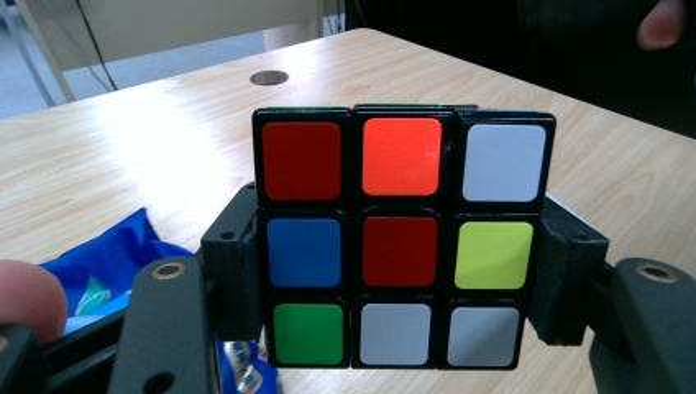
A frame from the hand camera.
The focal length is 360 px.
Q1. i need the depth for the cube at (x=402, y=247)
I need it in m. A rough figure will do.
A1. 0.08 meters.

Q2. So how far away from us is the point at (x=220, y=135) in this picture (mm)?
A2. 353 millimeters.

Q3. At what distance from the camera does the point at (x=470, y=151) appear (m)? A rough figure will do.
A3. 0.07 meters.

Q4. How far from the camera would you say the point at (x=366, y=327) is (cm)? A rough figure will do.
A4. 8 centimeters.

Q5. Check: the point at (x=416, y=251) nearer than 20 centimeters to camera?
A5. Yes.

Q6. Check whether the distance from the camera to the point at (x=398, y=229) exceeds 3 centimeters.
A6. Yes.

